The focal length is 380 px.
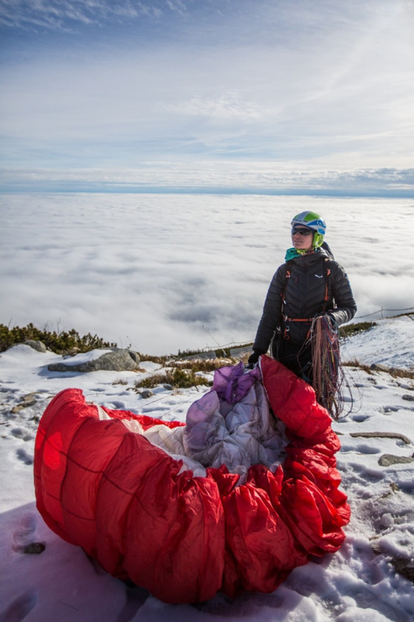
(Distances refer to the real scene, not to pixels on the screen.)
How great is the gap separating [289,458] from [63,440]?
1659 millimetres

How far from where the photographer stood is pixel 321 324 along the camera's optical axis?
3.68 meters

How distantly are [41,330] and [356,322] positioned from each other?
64.2ft

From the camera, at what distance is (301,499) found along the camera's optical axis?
97.1 inches

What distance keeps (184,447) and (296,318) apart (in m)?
1.69

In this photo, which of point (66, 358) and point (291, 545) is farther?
point (66, 358)

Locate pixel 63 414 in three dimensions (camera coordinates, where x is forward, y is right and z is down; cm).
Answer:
(259, -97, 70)

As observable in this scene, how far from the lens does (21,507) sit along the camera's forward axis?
3.10 m

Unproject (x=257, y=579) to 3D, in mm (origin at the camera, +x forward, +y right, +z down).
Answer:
(2246, 296, 1577)

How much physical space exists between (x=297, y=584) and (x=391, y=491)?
4.10 ft

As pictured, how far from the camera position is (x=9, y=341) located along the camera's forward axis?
341 inches

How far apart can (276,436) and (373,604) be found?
1326mm

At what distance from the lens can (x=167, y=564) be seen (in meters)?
2.14

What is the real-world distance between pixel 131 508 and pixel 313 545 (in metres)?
1.19

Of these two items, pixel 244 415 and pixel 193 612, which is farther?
pixel 244 415

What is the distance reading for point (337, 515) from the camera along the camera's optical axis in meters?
2.63

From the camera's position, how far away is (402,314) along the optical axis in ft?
70.1

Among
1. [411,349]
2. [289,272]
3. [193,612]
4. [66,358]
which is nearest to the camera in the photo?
[193,612]

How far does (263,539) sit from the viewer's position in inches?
88.9

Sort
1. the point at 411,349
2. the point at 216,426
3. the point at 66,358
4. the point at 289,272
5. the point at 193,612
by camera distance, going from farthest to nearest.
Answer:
the point at 411,349, the point at 66,358, the point at 289,272, the point at 216,426, the point at 193,612

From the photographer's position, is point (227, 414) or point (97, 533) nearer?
point (97, 533)

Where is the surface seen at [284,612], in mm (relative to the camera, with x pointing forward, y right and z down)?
(2170, 440, 1711)

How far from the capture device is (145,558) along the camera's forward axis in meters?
2.17
